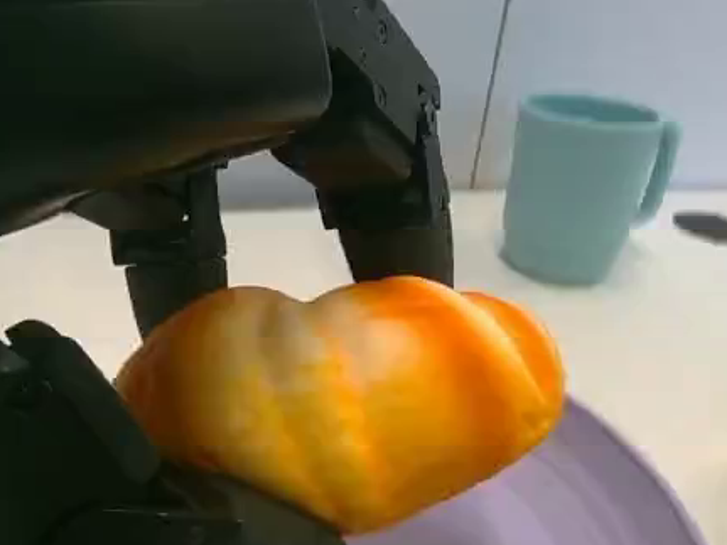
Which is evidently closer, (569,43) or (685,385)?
(685,385)

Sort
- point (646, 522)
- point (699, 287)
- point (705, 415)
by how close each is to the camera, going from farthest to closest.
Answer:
point (699, 287) → point (705, 415) → point (646, 522)

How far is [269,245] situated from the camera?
38.9 centimetres

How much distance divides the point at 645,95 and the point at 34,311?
410 mm

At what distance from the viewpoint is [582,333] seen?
32.8cm

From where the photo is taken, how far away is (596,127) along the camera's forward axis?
31.6 cm

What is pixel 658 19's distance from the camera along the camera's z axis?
1.435ft

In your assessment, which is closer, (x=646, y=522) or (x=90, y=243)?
(x=646, y=522)

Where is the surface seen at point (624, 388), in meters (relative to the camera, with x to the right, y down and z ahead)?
(0.113, 0.051, 0.290)

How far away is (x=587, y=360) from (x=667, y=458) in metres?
0.063

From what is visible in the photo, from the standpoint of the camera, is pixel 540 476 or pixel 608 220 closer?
pixel 540 476

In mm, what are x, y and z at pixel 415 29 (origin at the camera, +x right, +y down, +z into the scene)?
(32, -151, 414)

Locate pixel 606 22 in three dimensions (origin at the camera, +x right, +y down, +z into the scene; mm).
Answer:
(156, -161, 433)

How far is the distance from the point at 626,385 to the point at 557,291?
8.1 centimetres

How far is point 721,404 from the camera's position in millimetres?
285

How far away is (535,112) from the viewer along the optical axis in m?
0.333

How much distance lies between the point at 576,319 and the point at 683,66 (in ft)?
0.764

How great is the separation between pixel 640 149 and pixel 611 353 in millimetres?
98

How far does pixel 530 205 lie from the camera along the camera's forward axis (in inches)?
13.93

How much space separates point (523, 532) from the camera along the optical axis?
0.209 metres

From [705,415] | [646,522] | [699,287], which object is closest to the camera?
[646,522]

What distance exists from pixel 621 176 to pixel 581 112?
0.058 m

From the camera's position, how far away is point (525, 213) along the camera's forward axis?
1.180 feet
